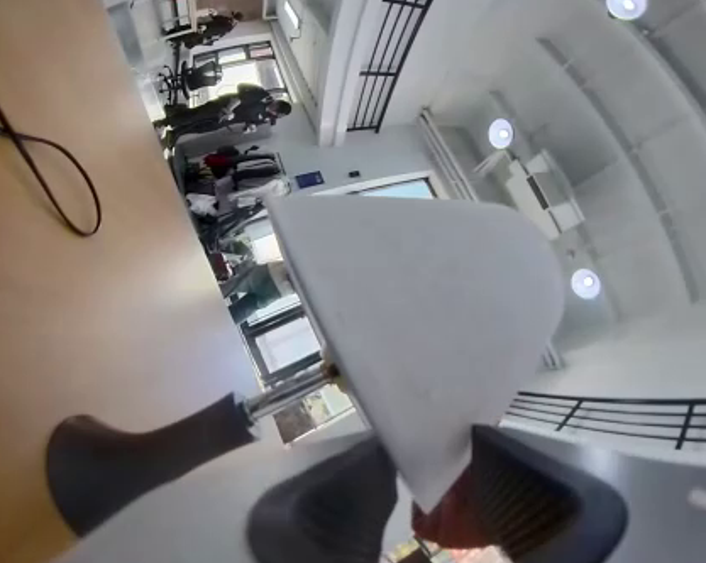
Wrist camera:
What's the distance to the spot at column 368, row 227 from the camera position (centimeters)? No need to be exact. 11 cm.
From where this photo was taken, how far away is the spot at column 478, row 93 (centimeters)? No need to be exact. 395 cm.
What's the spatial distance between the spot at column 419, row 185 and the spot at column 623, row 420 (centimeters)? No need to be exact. 502 cm.
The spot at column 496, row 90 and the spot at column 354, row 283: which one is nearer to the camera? The spot at column 354, row 283.
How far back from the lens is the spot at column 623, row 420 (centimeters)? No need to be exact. 146 cm.
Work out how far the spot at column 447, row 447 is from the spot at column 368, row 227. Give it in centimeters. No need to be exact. 9 cm.
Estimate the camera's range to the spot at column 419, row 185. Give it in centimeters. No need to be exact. 480 cm.
